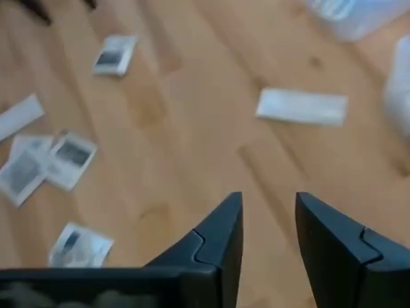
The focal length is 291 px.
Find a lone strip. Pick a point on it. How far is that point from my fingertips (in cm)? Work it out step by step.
Where the fingertips would meet: pixel (275, 207), depth ≈ 10.9 cm
Lone strip: pixel (302, 106), depth ≈ 30.6 cm
Ahead = object depth - fingertip depth = 30.6 - 10.9 = 19.7 cm
Right of the fingertips ≈ 4.8 cm
Down from the fingertips ≈ -7.3 cm
Straight-line distance = √(ahead² + right² + down²) = √(19.7² + 4.8² + (-7.3)²) = 21.6 cm
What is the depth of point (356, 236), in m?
0.071
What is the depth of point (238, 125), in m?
0.313
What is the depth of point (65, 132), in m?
0.339
